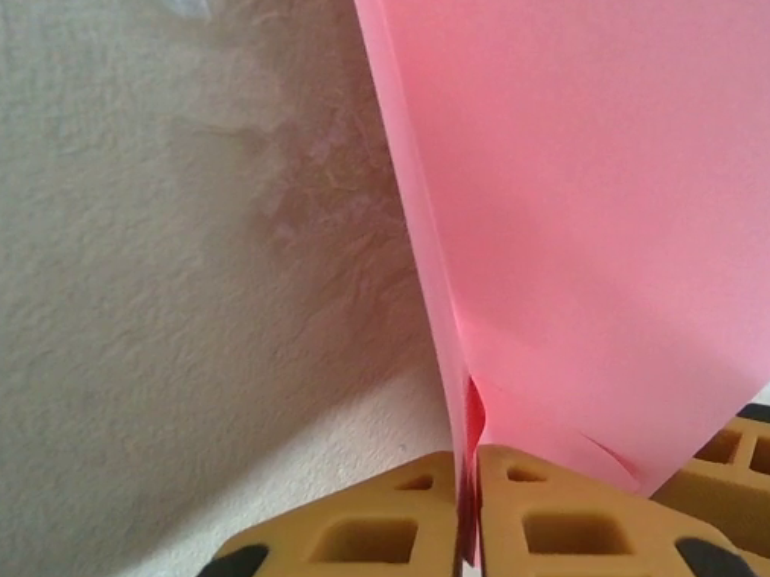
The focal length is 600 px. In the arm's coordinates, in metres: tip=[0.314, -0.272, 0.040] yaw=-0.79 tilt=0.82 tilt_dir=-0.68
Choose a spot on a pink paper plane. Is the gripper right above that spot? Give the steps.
Pink paper plane: at (665, 153)
Spot straight below the gripper: (374, 410)
Gap right in the image ~ 0.032 m
Gap up in the image ~ 0.047 m
Image right, in the arm's axes = (cos(yaw), sin(yaw)) = (cos(-0.79), sin(-0.79)) = (0.704, -0.710)
Image up, in the arm's axes = (-sin(yaw), cos(yaw)) = (0.710, 0.704)
Move = gap right * image right + gap up * image up = 0.032 * (0.704, -0.710) + 0.047 * (0.710, 0.704) = (0.056, 0.010) m
New position = tip + move = (0.314, -0.272) + (0.056, 0.010) = (0.370, -0.262) m
Length of the move = sqrt(0.056**2 + 0.010**2) = 0.057 m
Lined up (within 0.02 m)? 0.057 >= 0.02, so no
